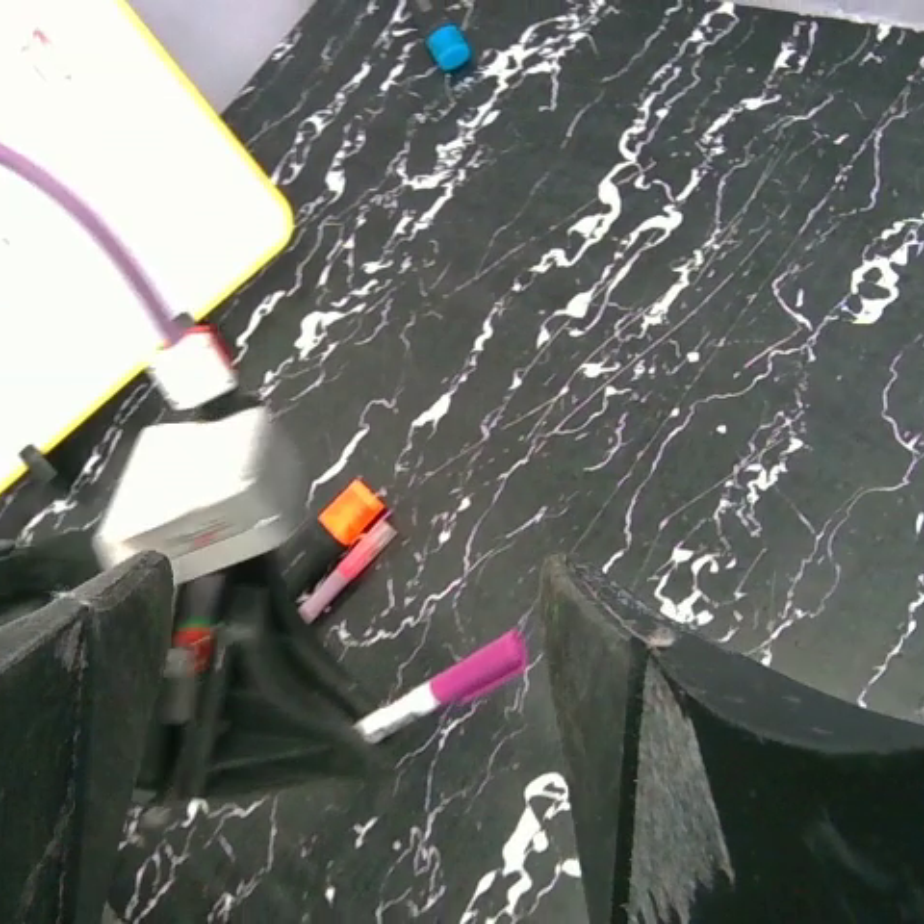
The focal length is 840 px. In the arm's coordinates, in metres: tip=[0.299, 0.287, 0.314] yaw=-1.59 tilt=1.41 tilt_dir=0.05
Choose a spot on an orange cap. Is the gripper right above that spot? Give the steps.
Orange cap: pixel (357, 509)
Where the gripper would land: (634, 798)
Gap right in the picture: about -0.134 m
Gap up in the picture: about 0.169 m
Picture right, in the arm's axes = (cos(yaw), sin(yaw)) = (cos(-1.59), sin(-1.59)) = (-0.019, -1.000)
Picture up, in the arm's axes = (-sin(yaw), cos(yaw)) = (1.000, -0.019)
Move = gap right * picture right + gap up * picture up = -0.134 * (-0.019, -1.000) + 0.169 * (1.000, -0.019) = (0.172, 0.131) m
Target = tip + move = (0.299, 0.287) + (0.172, 0.131) = (0.471, 0.418) m
Length of the move = sqrt(0.172^2 + 0.131^2) = 0.216 m
Lined up (within 0.02 m)? 0.216 >= 0.02, so no
